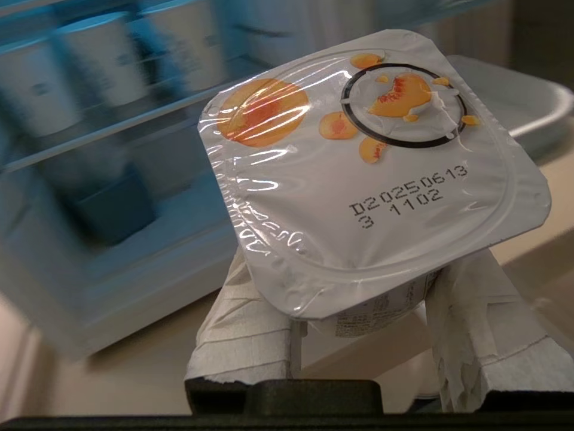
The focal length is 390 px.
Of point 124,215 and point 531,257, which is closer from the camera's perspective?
point 531,257

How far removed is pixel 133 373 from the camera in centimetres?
42.3

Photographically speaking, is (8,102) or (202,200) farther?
(202,200)

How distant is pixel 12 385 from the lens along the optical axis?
416mm

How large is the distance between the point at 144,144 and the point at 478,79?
1.962 ft

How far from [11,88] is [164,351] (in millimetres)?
312

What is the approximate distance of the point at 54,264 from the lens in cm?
41.5

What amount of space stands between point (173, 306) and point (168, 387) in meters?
0.087

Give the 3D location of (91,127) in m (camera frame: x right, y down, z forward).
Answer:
(-0.222, -0.100, 0.468)

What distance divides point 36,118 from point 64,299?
19.7 centimetres

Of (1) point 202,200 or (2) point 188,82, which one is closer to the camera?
(2) point 188,82

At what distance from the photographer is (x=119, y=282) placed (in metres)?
0.464

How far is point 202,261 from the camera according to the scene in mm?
461

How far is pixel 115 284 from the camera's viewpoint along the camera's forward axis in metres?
0.464

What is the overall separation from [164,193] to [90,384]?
0.268m

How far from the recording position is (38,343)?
1.512ft

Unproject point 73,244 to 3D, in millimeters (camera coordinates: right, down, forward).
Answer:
(-243, 33, 473)

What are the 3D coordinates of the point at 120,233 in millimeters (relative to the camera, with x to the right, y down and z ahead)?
(-211, 23, 521)

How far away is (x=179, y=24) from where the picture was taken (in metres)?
0.413

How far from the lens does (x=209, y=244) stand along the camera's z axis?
0.481 m

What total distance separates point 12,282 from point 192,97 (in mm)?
243
